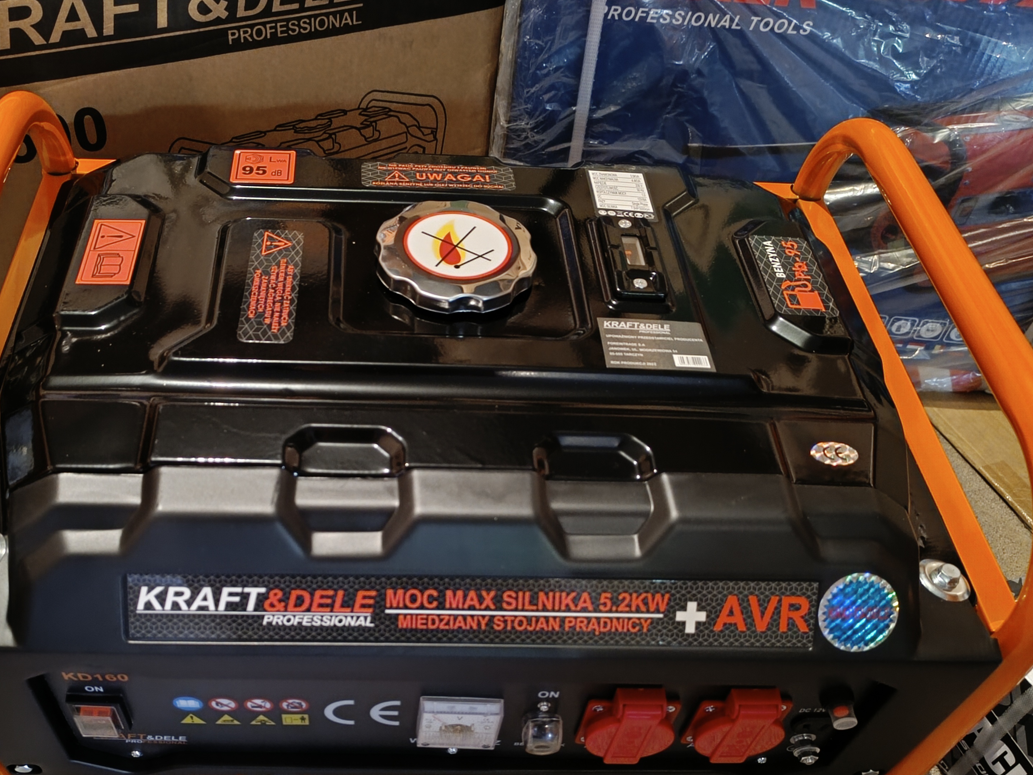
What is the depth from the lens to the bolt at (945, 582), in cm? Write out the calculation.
Opposite edges: (919, 574), (970, 588)
Physical span across the view ≈ 2.8 cm
Span in the image = √((970 - 919)² + (588 - 574)²) = 53 px
Focal length ≈ 1010 px
Depth = focal length · physical span / span in the image = 1010 · 2.8 / 53 = 53.4 cm
